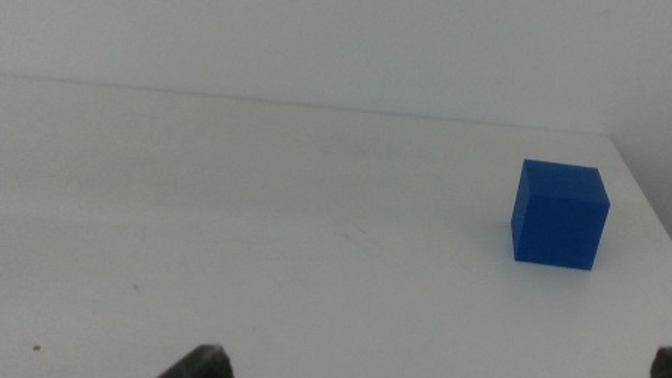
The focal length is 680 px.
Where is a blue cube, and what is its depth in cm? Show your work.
Pixel: (559, 213)
Endpoints: (553, 266), (567, 164)
Apparent span = sqrt((567 - 553)^2 + (266 - 164)^2) = 103 px
Actual span ≈ 7.0 cm
Distance from the camera = focal length * actual span / apparent span = 680 * 7.0 / 103 = 46.2 cm
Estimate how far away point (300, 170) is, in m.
0.528
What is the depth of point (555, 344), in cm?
38.7
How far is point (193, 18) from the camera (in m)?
0.616
